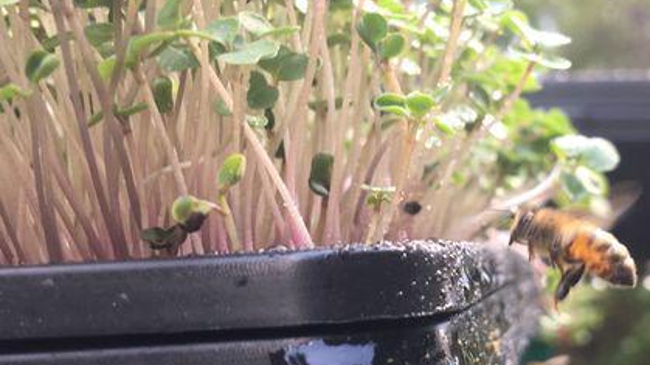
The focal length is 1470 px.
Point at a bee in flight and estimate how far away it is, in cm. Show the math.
Location: (573, 249)
Endpoints: (514, 221), (635, 277)
Span in pixels = √((635 - 514)² + (277 - 221)²) = 133 px
Real span ≈ 1.4 cm
Depth = focal length × real span / span in pixels = 1470 × 1.4 / 133 = 15.5 cm
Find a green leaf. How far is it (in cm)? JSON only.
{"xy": [587, 151], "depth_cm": 14.9}
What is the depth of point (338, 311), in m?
0.11
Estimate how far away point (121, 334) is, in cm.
11.2
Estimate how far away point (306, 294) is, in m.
0.11
